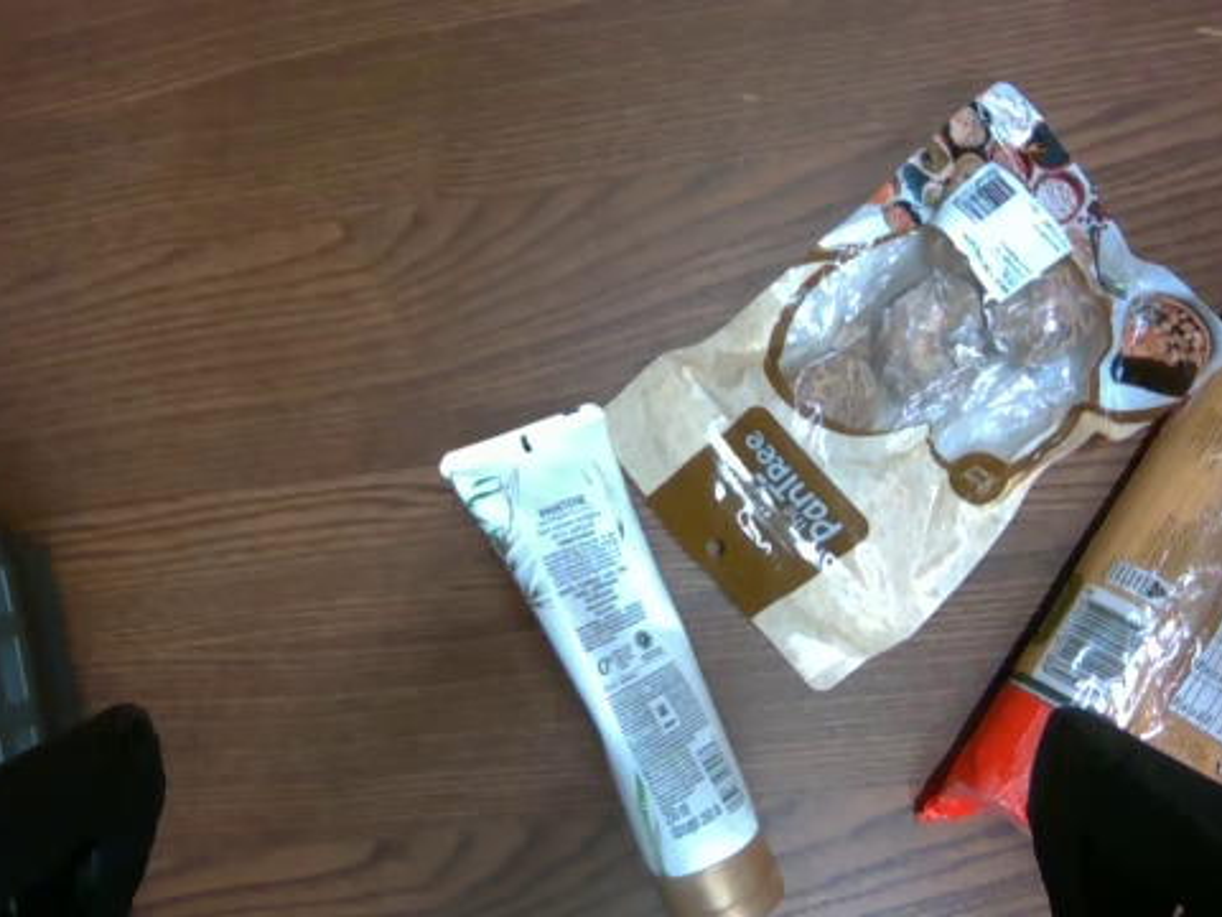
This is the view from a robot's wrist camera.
**Question:** The tube stays where it is. Does the packet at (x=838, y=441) need to be moved left or right to reach it?
**Answer:** left

**Question:** Hey, quick question: would the packet be too wide for the gripper if the fingers open to 24 cm?
**Answer:** no

